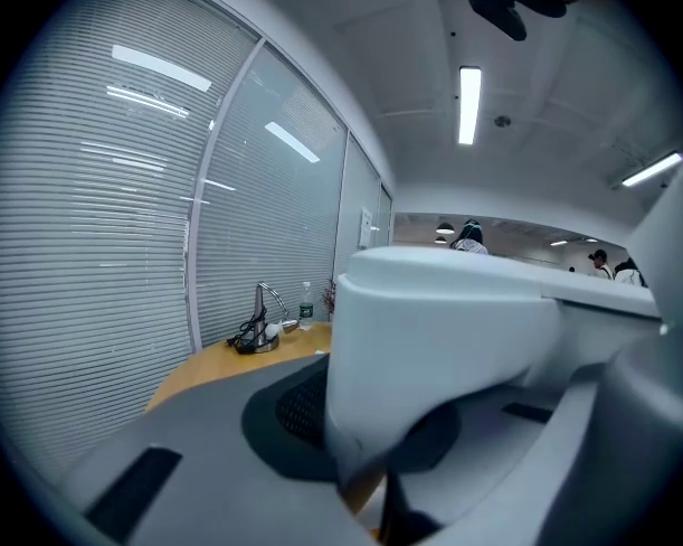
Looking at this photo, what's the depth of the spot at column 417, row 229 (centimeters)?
393.8 cm.
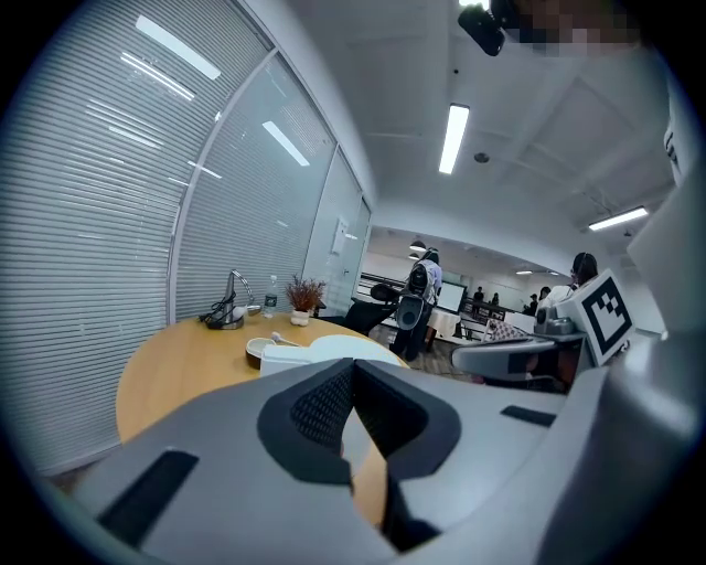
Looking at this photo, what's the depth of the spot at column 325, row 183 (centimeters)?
148.8 cm.
